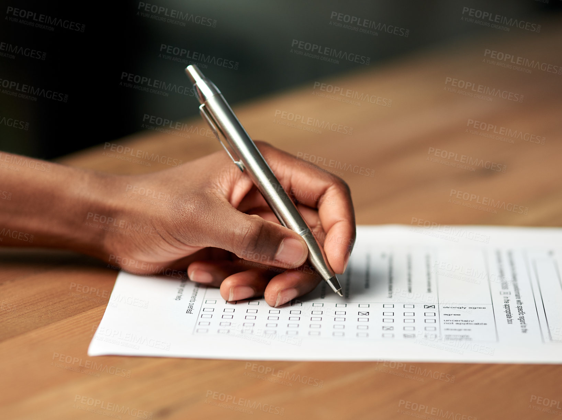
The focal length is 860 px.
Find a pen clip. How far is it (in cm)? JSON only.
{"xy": [216, 134], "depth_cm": 42.3}
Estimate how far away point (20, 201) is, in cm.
42.5
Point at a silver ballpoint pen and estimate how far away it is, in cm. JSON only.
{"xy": [256, 169], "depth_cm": 40.2}
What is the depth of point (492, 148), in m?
0.55
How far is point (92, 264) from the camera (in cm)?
42.9
